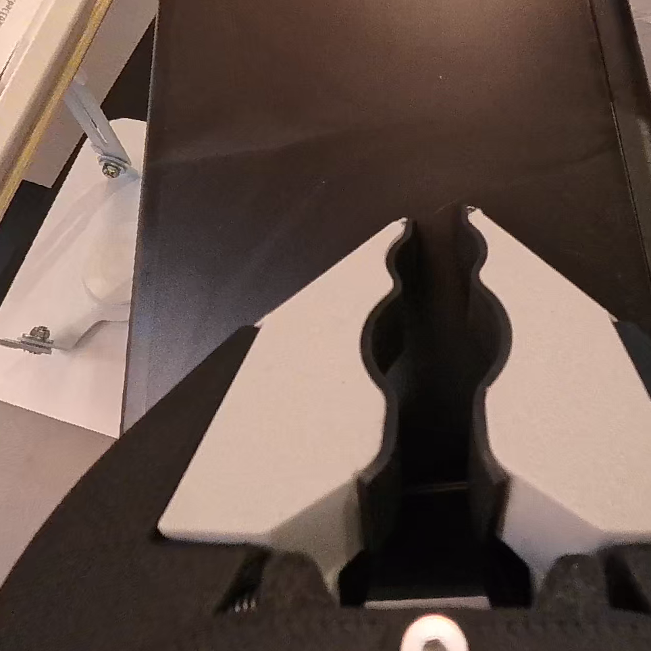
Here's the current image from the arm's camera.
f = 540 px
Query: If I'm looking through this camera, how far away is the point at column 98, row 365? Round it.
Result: 42 cm
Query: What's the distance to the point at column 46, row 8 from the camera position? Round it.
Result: 26 cm
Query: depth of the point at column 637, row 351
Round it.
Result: 8 cm
